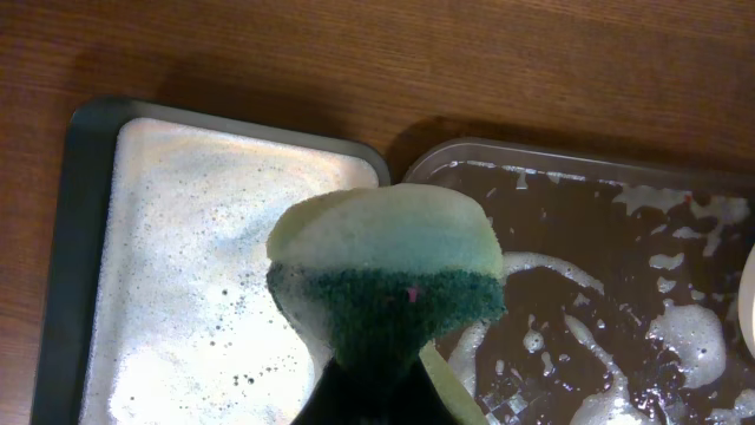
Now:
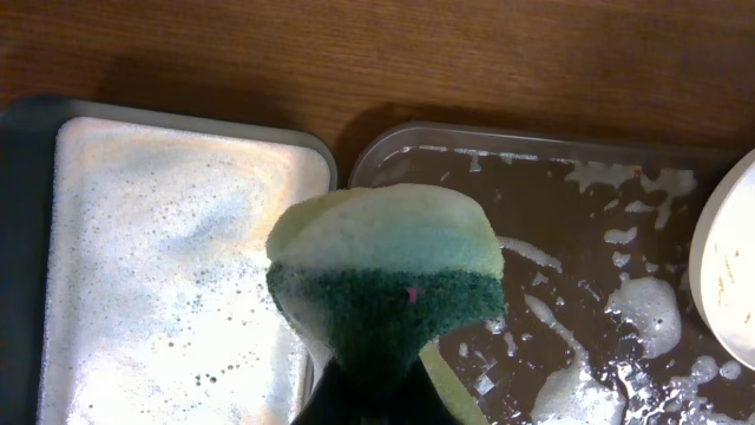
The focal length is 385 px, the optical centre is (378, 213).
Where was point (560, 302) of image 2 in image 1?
[601, 325]
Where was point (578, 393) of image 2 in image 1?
[615, 419]
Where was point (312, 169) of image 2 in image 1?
[361, 178]
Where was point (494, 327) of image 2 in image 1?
[532, 346]
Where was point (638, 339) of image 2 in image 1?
[680, 368]
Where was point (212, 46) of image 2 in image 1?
[270, 54]
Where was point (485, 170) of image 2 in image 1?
[531, 188]
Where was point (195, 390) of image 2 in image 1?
[232, 389]
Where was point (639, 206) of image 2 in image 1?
[688, 232]
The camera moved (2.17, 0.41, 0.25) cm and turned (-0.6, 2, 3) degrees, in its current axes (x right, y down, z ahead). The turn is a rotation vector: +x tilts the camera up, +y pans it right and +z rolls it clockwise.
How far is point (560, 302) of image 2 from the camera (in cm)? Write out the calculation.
In image 1: (601, 325)
Lens distortion: small
With the camera's turn undone = (601, 325) rotated by (0.6, -2, -3) degrees = (588, 307)
Disparity in x = 588 − 560 = 28 px
Pixels from centre = 588 − 378 = 210 px
Depth = (focal length × move right − pixels from centre × move ahead) / disparity = (385 × 2.17 − 210 × 0.25) / 28 = (835.45 − 52.5) / 28 = 782.95 / 28 = 28.0 cm
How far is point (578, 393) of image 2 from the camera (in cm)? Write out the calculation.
In image 1: (615, 419)
Lens distortion: small
With the camera's turn undone = (615, 419) rotated by (0.6, -2, -3) degrees = (606, 398)
Disparity in x = 606 − 578 = 28 px
Pixels from centre = 606 − 378 = 228 px
Depth = (focal length × move right − pixels from centre × move ahead) / disparity = (385 × 2.17 − 228 × 0.25) / 28 = (835.45 − 57) / 28 = 778.45 / 28 = 27.8 cm
